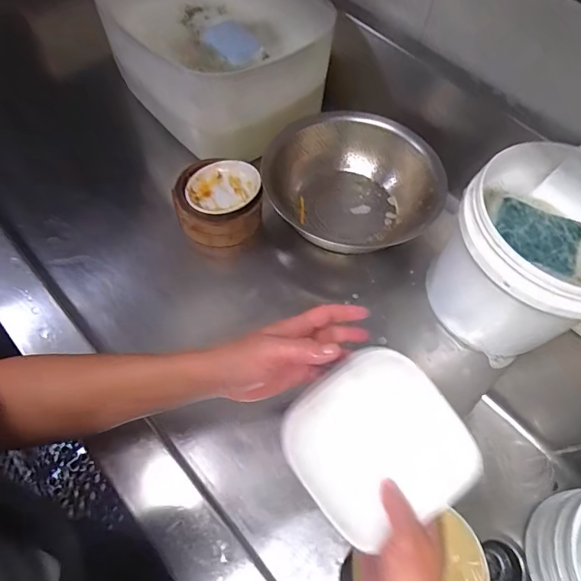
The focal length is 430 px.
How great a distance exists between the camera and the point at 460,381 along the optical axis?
609 mm

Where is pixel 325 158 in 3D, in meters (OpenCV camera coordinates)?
(0.059, -0.225, 0.741)

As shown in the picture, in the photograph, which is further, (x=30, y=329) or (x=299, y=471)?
(x=30, y=329)

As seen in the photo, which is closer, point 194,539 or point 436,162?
point 194,539

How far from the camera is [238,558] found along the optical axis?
1.516ft

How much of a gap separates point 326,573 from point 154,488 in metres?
0.212

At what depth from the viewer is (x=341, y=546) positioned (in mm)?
485

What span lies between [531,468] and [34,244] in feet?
3.157

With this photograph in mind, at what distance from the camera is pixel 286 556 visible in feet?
1.605

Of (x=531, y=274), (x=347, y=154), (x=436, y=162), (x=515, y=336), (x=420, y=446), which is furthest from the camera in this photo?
(x=347, y=154)

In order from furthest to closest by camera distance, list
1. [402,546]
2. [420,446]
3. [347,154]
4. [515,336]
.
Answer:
1. [347,154]
2. [515,336]
3. [420,446]
4. [402,546]

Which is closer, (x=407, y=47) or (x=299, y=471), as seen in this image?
(x=299, y=471)

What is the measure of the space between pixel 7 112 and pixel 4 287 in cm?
53.6

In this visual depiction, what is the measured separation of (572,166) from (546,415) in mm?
601

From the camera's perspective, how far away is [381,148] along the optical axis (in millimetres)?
730

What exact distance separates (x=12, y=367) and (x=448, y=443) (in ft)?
1.351

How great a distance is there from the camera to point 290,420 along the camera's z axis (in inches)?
16.05

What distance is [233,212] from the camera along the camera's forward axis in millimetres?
627

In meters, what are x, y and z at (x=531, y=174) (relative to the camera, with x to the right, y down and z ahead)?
(0.317, -0.152, 0.569)

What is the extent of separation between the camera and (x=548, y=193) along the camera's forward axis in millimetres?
547

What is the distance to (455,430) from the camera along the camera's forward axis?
0.401 metres

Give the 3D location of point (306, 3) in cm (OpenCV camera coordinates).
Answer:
(2.8, -52.1, 78.7)

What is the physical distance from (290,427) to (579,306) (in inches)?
12.82
